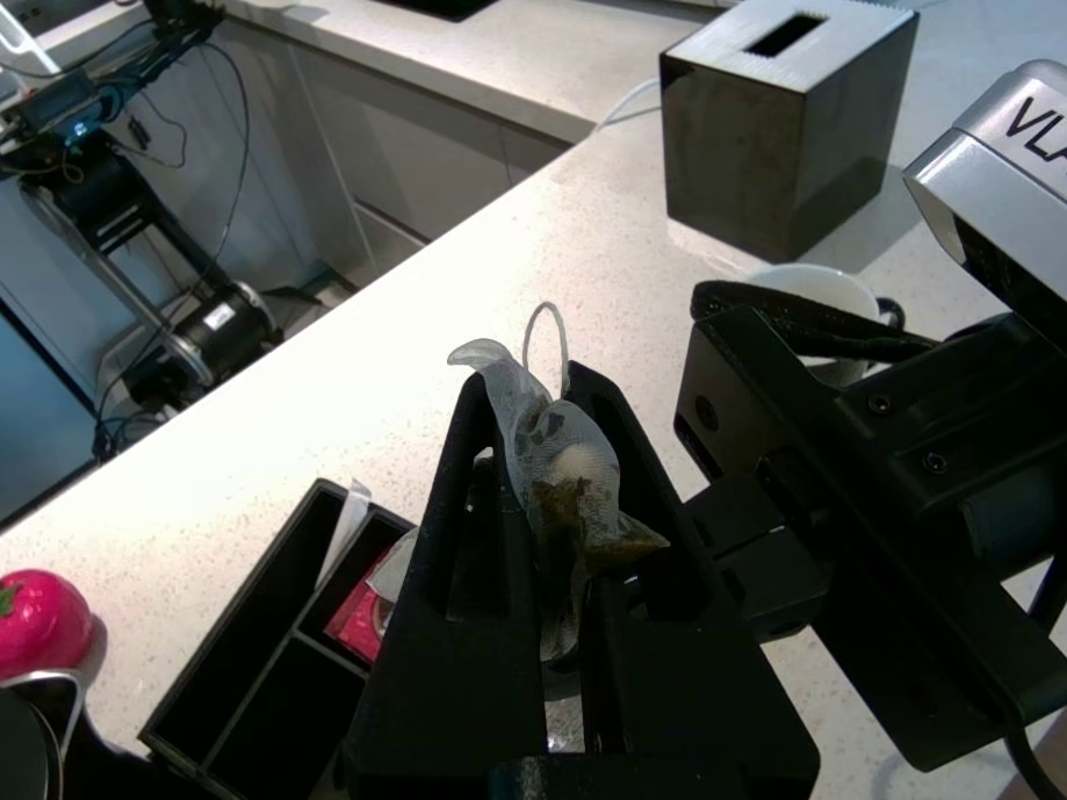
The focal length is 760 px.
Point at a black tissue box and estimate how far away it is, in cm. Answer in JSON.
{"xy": [781, 116], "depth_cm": 51.4}
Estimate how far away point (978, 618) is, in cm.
14.0
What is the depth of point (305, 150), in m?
1.508
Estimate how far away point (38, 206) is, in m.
1.257
